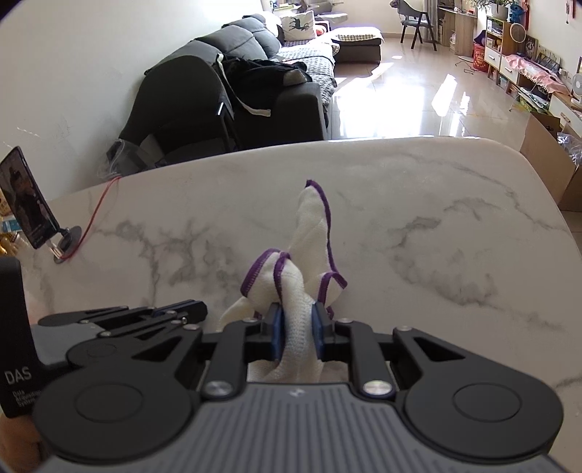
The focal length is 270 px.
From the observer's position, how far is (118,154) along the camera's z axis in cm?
68.2

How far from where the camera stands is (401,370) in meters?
0.073

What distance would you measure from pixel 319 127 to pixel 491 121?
5.548 ft

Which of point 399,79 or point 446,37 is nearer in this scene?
point 399,79

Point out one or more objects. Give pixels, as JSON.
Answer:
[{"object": "bunched towel", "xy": [302, 277]}]

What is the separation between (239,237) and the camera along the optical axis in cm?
27.9

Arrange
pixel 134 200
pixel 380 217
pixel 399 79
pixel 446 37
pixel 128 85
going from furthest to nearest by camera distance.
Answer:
1. pixel 446 37
2. pixel 399 79
3. pixel 128 85
4. pixel 134 200
5. pixel 380 217

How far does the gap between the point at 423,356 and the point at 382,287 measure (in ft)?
0.466

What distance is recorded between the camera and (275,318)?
105 millimetres

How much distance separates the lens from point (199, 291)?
0.752 feet

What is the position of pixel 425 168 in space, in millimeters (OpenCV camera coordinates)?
(159, -95, 310)

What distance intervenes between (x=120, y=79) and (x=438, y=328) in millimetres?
1197

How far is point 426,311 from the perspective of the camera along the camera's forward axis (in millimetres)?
186

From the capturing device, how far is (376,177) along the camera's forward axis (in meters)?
0.309

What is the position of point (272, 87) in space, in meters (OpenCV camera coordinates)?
(-0.091, -0.527, 0.803)

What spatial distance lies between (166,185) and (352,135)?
1.462m

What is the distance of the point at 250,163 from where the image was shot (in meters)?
0.363

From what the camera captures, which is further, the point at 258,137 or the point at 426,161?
the point at 258,137
